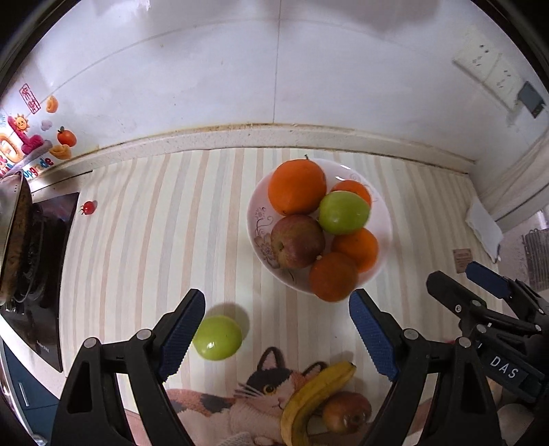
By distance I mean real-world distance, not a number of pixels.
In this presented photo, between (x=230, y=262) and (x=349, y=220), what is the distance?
165 millimetres

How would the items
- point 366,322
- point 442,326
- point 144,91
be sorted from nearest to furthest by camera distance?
point 366,322
point 144,91
point 442,326

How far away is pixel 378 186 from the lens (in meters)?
0.342

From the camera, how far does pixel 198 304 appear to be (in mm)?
104

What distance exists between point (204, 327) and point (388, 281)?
0.264 metres

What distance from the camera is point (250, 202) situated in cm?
28.2

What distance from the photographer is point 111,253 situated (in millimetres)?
277

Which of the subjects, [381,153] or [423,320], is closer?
[423,320]

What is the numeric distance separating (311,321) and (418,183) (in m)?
0.344

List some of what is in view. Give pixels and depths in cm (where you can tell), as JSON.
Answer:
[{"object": "black stove", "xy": [45, 274]}, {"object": "striped countertop", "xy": [165, 240], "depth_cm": 29.0}, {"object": "white tiled wall", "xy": [206, 75], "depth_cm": 22.4}]

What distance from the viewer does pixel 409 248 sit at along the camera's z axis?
11.88 inches

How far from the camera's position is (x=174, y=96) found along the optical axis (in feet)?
0.809

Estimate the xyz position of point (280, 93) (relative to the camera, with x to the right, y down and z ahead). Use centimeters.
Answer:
(0.7, -21.0, 26.7)

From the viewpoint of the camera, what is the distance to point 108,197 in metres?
0.314

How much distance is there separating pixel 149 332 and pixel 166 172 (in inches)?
13.35

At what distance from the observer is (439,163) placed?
0.371 m

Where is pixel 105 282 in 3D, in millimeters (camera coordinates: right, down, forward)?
(-283, 81, 258)

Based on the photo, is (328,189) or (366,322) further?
(328,189)
